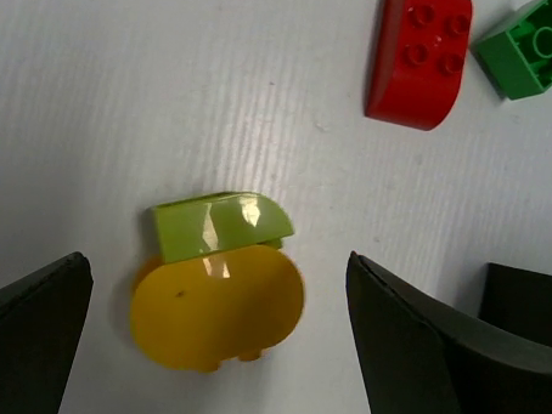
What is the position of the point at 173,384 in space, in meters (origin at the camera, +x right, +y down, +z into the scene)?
(-0.043, 0.074, 0.194)

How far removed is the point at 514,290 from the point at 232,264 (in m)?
0.128

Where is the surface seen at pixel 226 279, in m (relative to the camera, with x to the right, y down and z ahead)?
(-0.017, 0.026, 0.167)

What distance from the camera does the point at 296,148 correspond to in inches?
8.07

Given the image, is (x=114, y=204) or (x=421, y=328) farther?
(x=114, y=204)

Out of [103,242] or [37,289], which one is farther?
[103,242]

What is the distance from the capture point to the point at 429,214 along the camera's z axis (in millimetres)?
223

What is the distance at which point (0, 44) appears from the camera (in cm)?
17.2

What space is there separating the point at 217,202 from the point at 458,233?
0.404ft

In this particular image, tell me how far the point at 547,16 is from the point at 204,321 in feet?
0.638

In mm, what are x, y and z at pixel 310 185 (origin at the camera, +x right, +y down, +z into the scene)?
(15, -9, 207)

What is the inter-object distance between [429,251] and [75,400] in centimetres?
16.6

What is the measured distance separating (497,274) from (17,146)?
214 mm

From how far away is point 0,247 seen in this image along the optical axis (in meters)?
0.174

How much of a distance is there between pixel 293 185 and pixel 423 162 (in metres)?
0.063

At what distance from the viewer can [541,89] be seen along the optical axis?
209 mm

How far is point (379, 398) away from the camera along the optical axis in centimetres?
11.8

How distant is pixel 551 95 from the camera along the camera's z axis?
0.784 ft

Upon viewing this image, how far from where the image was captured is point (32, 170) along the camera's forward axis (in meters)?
0.176

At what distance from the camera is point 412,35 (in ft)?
0.649

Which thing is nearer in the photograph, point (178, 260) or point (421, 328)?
point (421, 328)

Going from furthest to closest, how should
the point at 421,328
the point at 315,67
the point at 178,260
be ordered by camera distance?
the point at 315,67
the point at 178,260
the point at 421,328

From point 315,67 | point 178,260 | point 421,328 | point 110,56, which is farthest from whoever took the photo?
point 315,67
